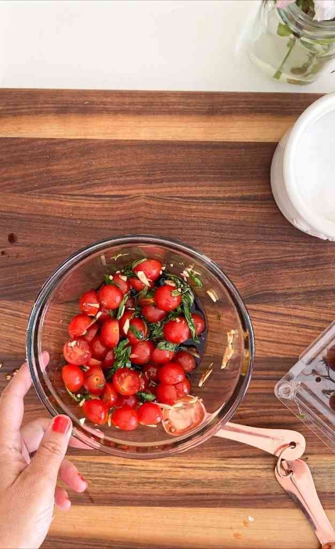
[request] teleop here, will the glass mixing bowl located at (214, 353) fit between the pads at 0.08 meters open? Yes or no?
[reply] no
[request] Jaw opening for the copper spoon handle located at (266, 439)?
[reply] ~0.019 meters
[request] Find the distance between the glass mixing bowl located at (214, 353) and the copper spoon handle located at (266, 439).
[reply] ~0.089 meters
